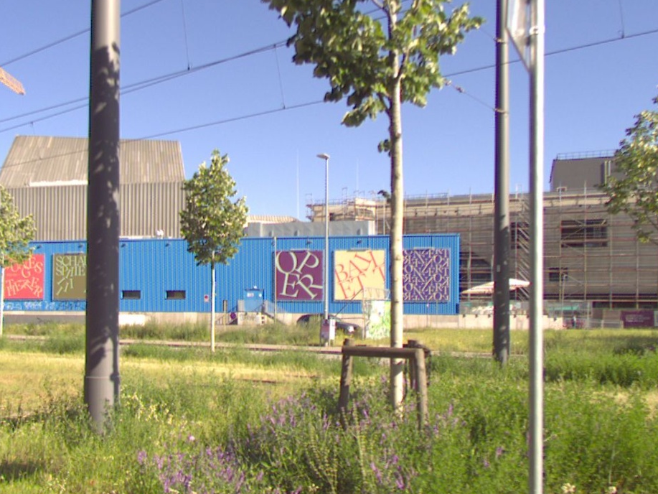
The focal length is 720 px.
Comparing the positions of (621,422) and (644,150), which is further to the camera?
(644,150)

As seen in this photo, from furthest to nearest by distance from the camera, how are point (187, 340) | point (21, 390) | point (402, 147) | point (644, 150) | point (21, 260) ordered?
point (187, 340)
point (21, 260)
point (644, 150)
point (21, 390)
point (402, 147)

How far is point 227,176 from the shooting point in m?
21.2

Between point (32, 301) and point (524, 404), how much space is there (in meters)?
67.2

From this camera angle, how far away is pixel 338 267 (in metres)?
63.8

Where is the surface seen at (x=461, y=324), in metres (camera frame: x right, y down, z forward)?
(10.78, 6.39, 62.63)

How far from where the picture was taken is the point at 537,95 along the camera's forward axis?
12.0ft

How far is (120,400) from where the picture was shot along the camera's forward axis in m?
10.7

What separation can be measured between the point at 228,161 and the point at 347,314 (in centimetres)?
4287

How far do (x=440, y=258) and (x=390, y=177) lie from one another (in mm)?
58323

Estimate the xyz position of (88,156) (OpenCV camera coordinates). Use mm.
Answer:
(-2456, -904, 7099)

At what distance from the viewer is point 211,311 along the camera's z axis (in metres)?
64.3

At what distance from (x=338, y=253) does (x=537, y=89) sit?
198 ft

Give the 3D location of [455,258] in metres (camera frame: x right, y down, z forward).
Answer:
(10.37, 1.03, 63.20)

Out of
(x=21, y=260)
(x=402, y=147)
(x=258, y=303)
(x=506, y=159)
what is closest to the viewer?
(x=402, y=147)

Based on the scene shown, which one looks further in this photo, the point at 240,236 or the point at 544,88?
the point at 240,236

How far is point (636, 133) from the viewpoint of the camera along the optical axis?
15.4 metres

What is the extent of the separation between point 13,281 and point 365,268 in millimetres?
33766

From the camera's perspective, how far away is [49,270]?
216ft

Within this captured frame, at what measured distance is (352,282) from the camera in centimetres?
6357

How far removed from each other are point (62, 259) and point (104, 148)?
63.3 metres

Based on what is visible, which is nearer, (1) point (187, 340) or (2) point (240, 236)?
(2) point (240, 236)

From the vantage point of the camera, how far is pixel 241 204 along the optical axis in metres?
21.8
